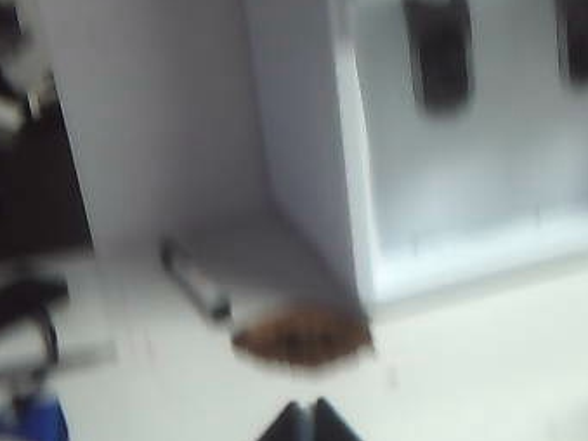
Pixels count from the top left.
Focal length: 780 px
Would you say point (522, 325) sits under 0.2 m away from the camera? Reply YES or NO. NO
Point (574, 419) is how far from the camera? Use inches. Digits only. 16.0
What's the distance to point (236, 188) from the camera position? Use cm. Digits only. 75.1
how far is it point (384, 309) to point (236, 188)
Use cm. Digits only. 25.7
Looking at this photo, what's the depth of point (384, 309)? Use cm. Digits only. 54.2
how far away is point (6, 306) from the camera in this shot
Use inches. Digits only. 24.0
